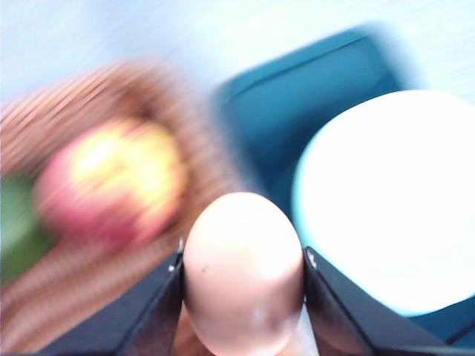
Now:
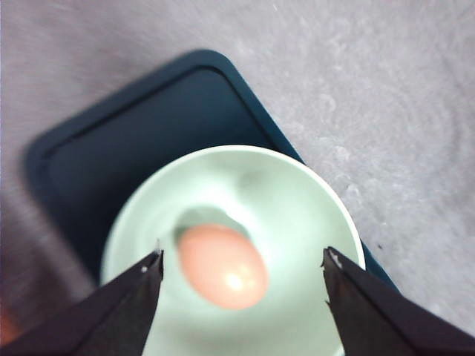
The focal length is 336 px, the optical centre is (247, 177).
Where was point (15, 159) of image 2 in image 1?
[197, 105]
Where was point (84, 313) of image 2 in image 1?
on the gripper
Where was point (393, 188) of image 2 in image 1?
out of view
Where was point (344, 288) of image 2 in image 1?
on the gripper
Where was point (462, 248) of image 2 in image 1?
out of view
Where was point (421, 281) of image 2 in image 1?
out of view
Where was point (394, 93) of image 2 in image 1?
out of view
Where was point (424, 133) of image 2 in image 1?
out of view
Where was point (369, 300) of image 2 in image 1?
on the gripper
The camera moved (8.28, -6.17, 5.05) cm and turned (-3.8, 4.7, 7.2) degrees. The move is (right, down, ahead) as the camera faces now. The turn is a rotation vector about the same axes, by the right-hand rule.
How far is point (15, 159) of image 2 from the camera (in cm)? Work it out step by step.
Same point in image 1: (197, 105)
Lens distortion: small
With the camera's turn undone = (197, 105) rotated by (3.8, -4.7, -7.2) degrees = (157, 89)
Disparity in x = 157 - 15 = 142 px
Pixels from centre = 157 - 247 = -90 px
Depth = (focal length * move right - pixels from centre * move ahead) / disparity = (336 * 8.28 - (-90) * 5.05) / 142 = (2782.08 - (-454.5)) / 142 = 3236.58 / 142 = 22.8 cm
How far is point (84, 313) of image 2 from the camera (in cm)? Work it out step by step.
Same point in image 1: it moves with the camera, so can't triangulate
Depth by eye ≈ 8.3 cm
